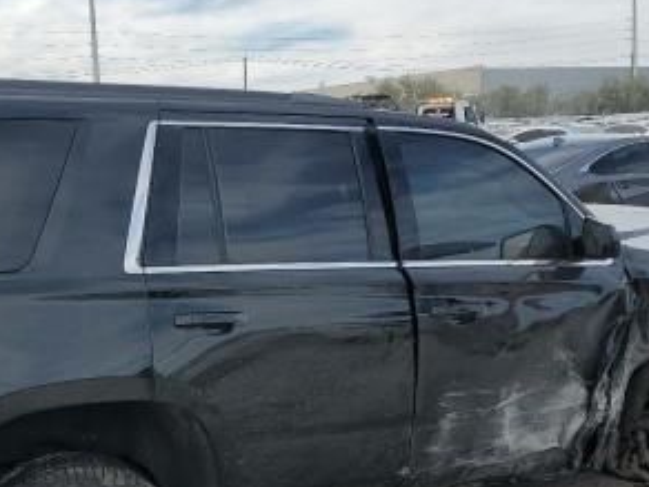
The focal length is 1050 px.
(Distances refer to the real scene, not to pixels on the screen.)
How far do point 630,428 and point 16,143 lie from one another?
3.21 meters

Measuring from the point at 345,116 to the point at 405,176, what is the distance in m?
0.32

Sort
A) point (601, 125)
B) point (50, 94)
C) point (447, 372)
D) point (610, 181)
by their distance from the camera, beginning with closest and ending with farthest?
point (50, 94) < point (447, 372) < point (610, 181) < point (601, 125)

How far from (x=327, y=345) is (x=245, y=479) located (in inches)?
20.9

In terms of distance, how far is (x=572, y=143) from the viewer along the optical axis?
1303cm

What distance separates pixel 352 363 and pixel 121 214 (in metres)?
0.99

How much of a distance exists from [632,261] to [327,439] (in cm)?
184

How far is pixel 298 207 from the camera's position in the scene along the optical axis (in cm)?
365

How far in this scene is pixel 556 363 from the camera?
4352mm

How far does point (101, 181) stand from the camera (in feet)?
10.5

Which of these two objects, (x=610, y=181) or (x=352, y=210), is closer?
(x=352, y=210)

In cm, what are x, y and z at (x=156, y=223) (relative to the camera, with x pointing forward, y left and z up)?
(326, 52, 6)

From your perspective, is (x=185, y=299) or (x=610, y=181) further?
(x=610, y=181)

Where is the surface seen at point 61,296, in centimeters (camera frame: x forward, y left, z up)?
(298, 76, -15)

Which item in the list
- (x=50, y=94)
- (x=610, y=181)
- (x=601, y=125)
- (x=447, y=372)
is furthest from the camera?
(x=601, y=125)

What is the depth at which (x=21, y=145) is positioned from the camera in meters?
3.08

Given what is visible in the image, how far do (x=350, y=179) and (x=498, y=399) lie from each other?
1.06 m

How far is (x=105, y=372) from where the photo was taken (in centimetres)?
303

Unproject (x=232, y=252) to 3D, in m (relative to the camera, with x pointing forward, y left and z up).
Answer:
(3.41, 0.30, -0.03)

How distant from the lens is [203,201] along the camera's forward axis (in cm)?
340

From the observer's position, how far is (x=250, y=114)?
359cm

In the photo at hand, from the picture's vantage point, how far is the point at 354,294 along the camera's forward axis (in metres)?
3.66

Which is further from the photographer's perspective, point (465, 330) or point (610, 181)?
point (610, 181)
